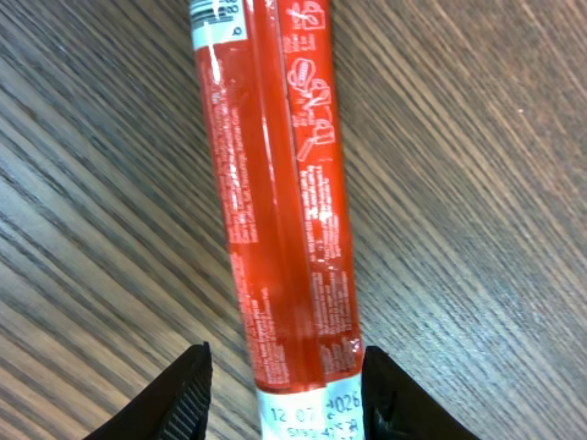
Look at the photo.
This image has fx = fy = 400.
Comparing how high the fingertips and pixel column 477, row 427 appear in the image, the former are higher.
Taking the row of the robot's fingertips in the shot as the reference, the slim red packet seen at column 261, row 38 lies above it.
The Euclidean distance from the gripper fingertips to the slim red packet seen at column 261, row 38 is 7.2 centimetres.
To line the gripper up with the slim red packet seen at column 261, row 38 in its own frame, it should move 0.5 centimetres to the left and 7.1 centimetres up.
